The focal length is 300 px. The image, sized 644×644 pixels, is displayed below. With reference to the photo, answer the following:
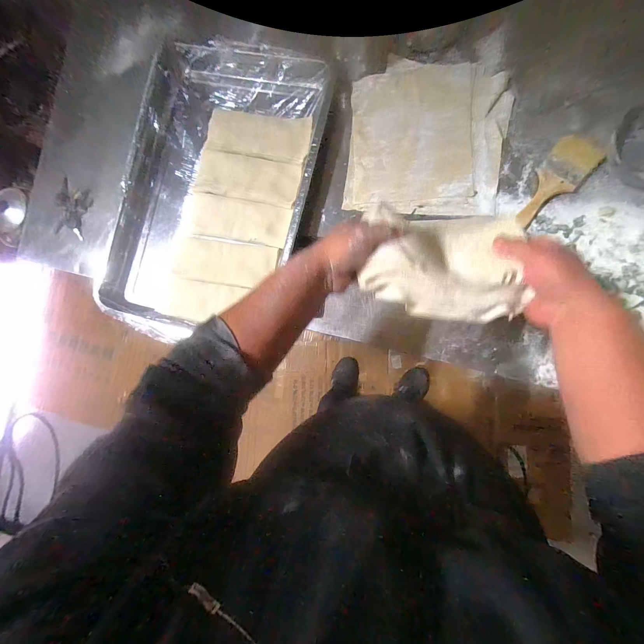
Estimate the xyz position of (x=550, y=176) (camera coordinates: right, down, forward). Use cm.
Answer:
(41.5, -26.4, 53.8)

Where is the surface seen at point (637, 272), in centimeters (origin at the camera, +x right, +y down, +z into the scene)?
(54.0, -8.5, 50.8)

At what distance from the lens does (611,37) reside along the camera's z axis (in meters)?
0.501

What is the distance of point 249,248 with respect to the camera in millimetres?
628

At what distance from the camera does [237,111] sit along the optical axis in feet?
2.118

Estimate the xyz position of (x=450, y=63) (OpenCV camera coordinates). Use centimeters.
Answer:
(25.6, -51.7, 59.4)

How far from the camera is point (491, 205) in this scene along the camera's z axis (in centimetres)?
55.6

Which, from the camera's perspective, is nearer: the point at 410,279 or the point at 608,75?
the point at 410,279

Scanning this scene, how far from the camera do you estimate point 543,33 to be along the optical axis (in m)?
0.546

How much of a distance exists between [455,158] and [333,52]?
0.305m

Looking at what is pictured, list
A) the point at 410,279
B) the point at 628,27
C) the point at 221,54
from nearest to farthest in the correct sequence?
1. the point at 410,279
2. the point at 628,27
3. the point at 221,54

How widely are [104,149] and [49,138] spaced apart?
0.118 meters

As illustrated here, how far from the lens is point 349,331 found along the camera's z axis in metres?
0.598

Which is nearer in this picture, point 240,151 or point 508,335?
point 508,335

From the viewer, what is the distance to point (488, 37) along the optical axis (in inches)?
22.46

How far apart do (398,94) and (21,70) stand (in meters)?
0.798

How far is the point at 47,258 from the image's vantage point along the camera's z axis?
72.9cm

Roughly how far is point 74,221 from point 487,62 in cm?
94.8

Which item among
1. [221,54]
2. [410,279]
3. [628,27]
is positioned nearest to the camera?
[410,279]

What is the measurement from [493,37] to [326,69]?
325 mm

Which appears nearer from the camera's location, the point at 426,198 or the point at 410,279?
the point at 410,279

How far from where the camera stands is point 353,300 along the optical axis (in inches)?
23.22

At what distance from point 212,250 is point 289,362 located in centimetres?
78.9
